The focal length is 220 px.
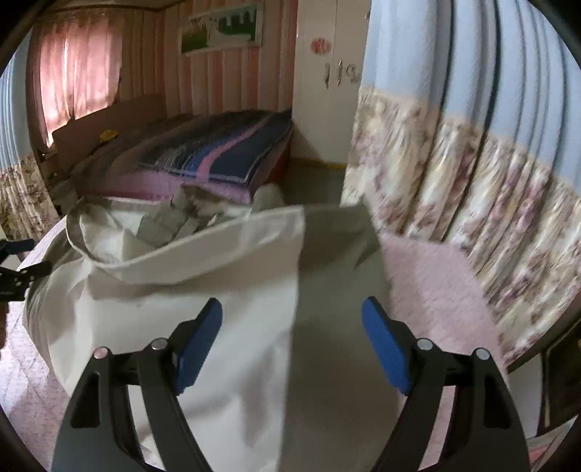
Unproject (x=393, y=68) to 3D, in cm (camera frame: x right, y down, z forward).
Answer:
(15.2, -25.4, 24.0)

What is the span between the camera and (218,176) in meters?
1.175

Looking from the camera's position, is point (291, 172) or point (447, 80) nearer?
point (447, 80)

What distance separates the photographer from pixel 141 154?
138.4 cm

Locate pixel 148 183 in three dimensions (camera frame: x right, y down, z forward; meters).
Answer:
(-1.002, -0.376, 1.295)

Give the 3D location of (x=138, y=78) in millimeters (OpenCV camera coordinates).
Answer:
(-2392, -2476, 2186)

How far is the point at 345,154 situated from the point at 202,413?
2655mm

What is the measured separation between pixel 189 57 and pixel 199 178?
2.892 meters

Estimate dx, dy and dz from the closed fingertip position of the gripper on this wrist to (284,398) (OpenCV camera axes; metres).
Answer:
(-0.009, 0.114, 0.042)

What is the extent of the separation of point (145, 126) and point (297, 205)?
2.406 m

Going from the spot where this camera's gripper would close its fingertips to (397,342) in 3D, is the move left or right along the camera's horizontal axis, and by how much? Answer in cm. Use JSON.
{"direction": "right", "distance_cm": 3.9}

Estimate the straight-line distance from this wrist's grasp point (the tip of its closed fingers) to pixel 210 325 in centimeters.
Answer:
5.3

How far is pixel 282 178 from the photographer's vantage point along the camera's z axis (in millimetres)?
2267

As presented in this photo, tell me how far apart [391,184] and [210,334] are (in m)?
0.342

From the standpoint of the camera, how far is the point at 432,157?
306mm

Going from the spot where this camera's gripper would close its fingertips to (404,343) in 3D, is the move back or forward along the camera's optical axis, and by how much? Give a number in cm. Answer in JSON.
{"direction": "back", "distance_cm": 5.7}

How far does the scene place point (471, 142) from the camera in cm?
26.3

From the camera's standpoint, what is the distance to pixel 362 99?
332 mm

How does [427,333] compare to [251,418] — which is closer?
[251,418]

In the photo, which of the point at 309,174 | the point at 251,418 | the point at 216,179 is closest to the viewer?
the point at 251,418

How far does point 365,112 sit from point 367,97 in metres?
0.029

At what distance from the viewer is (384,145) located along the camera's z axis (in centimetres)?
32.5

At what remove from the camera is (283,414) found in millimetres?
159

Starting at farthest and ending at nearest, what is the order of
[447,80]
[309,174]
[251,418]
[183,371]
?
[309,174] > [447,80] > [251,418] > [183,371]

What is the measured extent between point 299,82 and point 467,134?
2.349 meters

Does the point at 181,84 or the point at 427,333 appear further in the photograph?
the point at 181,84

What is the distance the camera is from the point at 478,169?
297mm
